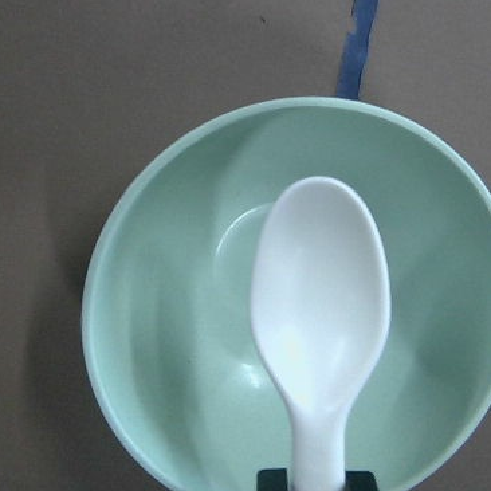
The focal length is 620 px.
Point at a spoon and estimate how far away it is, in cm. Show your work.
Position in the image: (319, 303)
Endpoints: (252, 334), (388, 334)
Span in the image = 388 - 252 = 136 px
Physical span ≈ 3.5 cm
Distance = focal length × physical span / span in the image = 620 × 3.5 / 136 = 16.0 cm
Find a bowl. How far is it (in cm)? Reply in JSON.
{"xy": [167, 318], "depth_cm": 22.0}
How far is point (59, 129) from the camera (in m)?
0.226
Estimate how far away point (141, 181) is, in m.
0.177
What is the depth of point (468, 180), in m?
0.192
